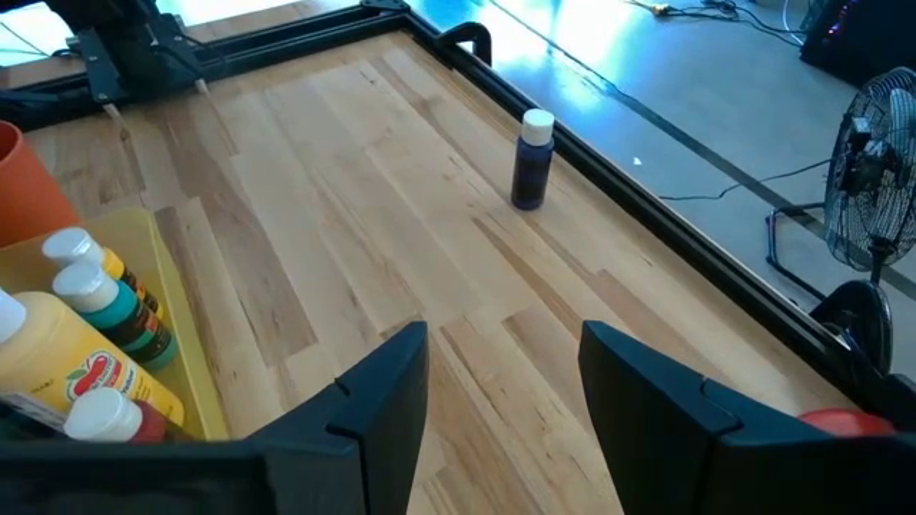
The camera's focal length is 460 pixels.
Prompt: quick check: the dark bottle at (536, 140) left or right of the tool tip
Response: Right.

Prompt: Find the gripper-frame vertical offset from the pointing axis to the white cap at (106, 417). Write numbers in words.
Response: Down: ten centimetres.

Prompt: In order to align with the white cap at (106, 417), should the arm translate left or right?
Response: Left.

